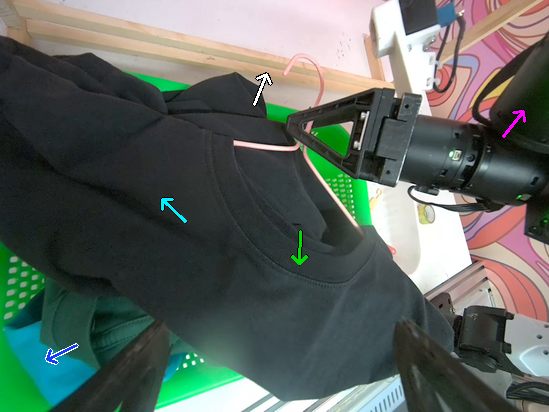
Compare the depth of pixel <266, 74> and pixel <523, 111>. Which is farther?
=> pixel <266, 74>
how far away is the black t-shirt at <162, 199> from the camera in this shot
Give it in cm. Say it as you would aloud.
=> fifteen centimetres
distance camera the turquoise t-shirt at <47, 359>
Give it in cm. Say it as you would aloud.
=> sixteen centimetres
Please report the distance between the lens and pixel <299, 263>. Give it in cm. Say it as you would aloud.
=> sixteen centimetres
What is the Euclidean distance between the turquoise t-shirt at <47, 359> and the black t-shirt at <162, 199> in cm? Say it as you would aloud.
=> thirteen centimetres
